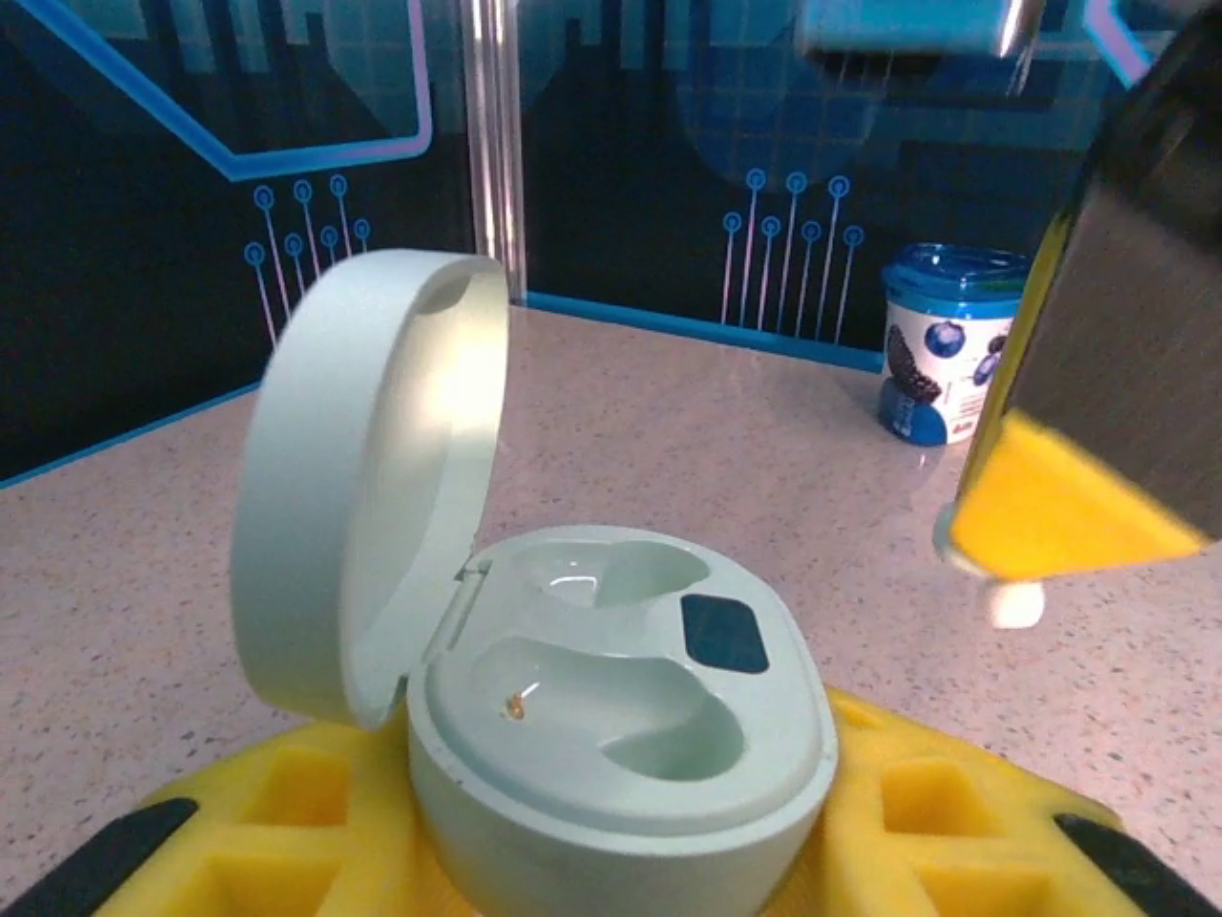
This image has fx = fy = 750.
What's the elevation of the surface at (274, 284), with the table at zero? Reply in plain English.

Relative to the table, the height of the surface at (274, 284) is 60 mm.

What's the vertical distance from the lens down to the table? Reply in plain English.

The camera is 215 mm above the table.

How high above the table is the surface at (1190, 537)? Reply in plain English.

The surface at (1190, 537) is 152 mm above the table.

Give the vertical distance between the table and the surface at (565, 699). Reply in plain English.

The surface at (565, 699) is 164 mm above the table.

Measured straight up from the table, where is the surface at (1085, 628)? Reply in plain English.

Relative to the table, the height of the surface at (1085, 628) is 0 mm.

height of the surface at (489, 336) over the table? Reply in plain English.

The surface at (489, 336) is 186 mm above the table.

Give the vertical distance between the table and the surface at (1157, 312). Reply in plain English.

Relative to the table, the height of the surface at (1157, 312) is 185 mm.

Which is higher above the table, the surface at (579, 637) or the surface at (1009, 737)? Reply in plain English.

The one that's higher is the surface at (579, 637).

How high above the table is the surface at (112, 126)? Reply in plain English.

Measured up from the table, the surface at (112, 126) is at 181 mm.

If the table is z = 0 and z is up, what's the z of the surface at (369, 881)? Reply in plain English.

Measured up from the table, the surface at (369, 881) is at 164 mm.

